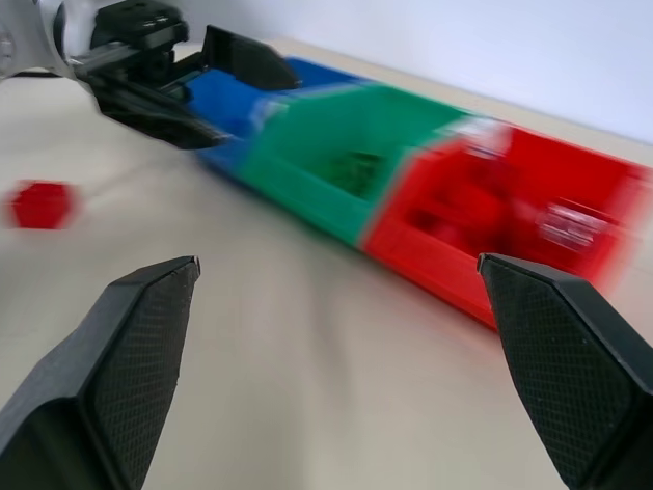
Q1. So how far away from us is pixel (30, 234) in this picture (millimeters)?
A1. roughly 274 mm

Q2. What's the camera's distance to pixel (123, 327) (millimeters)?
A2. roughly 64 mm

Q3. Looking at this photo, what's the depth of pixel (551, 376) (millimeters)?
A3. roughly 73 mm

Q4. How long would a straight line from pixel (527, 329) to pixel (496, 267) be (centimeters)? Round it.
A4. roughly 2 cm

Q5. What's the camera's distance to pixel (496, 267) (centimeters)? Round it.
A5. roughly 9 cm

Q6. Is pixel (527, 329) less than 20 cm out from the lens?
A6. yes

